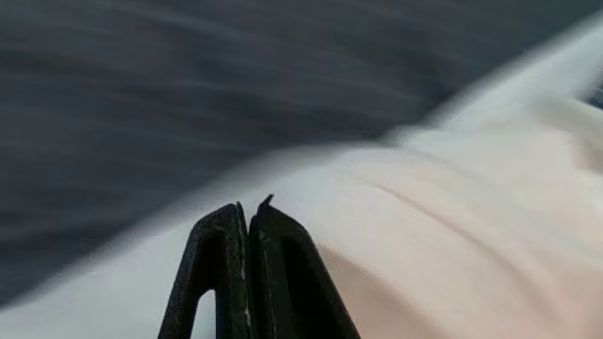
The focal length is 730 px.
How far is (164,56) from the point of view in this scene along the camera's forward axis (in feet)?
0.597

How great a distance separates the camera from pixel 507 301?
16.5 cm

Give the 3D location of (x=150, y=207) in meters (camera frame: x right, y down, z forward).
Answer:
(-0.036, 0.009, 0.170)

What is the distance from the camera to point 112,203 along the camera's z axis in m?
0.165

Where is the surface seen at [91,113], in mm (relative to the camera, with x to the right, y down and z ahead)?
(-49, -13, 167)

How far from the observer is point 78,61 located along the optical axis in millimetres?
169

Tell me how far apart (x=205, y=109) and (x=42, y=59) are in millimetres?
41

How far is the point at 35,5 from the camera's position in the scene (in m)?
0.167

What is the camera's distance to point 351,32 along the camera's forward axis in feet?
0.694

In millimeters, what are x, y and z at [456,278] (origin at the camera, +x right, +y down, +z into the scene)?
(32, 24, 160)

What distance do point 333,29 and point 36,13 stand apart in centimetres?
8.2

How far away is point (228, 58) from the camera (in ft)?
0.624

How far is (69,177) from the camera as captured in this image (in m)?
0.160

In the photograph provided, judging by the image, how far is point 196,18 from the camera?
7.45 inches
